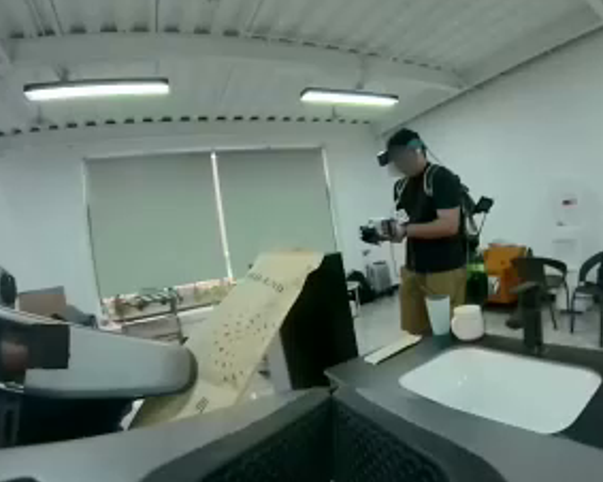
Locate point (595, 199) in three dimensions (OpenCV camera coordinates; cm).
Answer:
(271.4, -36.7, 225.5)

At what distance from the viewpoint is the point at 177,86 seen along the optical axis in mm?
3078

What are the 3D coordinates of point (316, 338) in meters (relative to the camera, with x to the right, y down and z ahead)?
(0.059, 0.417, 1.357)

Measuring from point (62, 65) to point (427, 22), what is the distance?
9.667ft

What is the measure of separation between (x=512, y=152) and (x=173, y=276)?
4362 mm

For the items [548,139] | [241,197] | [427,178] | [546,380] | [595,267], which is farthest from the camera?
[241,197]

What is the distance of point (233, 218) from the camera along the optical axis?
4.43 metres

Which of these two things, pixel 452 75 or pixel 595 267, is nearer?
pixel 595 267

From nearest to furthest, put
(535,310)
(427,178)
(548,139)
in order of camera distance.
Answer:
(535,310) < (427,178) < (548,139)

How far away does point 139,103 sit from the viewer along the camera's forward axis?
3.29m

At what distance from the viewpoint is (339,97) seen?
9.692 ft

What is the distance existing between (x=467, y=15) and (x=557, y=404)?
296.6cm

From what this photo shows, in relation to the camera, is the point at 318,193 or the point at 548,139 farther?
the point at 318,193

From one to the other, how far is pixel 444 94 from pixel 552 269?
2.49 metres

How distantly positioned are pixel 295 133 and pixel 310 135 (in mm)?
237

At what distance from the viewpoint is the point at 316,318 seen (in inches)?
53.72

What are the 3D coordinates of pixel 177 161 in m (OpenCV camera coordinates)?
(-1.656, -1.044, 4.138)

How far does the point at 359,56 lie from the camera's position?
9.112 feet

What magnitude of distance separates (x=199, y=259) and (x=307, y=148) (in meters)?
2.22

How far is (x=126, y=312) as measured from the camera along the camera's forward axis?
3775 mm

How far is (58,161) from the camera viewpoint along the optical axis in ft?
11.44

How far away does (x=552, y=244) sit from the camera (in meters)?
2.53

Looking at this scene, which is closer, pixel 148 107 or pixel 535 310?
pixel 535 310
